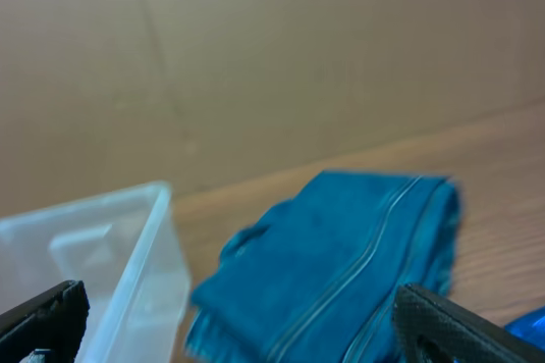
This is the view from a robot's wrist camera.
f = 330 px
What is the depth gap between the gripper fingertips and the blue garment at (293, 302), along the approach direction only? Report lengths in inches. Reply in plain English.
The blue garment at (293, 302): 5.6 in.

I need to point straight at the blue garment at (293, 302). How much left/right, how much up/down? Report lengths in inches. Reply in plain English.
Roughly 1.8 in right and 5.7 in down.

